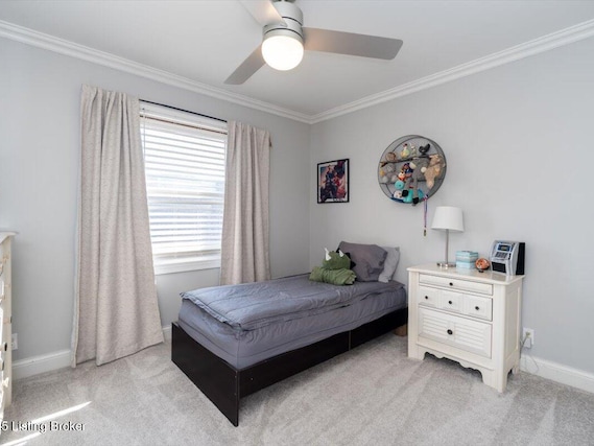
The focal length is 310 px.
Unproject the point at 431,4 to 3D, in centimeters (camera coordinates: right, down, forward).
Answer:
(84, -136, 190)

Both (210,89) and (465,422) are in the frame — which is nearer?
(465,422)

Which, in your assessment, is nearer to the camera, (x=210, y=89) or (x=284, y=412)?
(x=284, y=412)

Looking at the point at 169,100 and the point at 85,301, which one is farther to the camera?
the point at 169,100

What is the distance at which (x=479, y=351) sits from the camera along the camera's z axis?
220 cm

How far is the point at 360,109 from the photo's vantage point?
357 centimetres

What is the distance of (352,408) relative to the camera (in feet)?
6.26

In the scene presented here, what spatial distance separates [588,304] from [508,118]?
1497 millimetres

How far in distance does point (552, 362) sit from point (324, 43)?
8.99 ft

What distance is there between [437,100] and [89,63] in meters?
3.06

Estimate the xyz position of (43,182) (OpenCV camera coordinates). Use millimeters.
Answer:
(-1924, -309, 2377)

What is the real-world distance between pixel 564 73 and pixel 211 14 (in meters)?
2.54

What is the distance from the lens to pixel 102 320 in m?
2.52

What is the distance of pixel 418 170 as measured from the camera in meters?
3.00

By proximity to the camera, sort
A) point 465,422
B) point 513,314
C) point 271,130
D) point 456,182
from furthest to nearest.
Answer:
point 271,130 → point 456,182 → point 513,314 → point 465,422

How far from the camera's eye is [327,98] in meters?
3.46

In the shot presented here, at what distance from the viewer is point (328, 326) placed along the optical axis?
2312 millimetres

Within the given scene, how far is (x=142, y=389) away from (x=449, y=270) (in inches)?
97.1

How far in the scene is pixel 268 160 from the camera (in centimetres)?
366

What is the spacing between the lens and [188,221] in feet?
10.3

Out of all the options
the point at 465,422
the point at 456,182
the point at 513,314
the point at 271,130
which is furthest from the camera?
the point at 271,130

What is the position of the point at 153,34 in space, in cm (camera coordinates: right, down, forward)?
(-105, -138, 229)

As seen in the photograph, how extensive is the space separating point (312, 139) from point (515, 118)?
7.67 ft
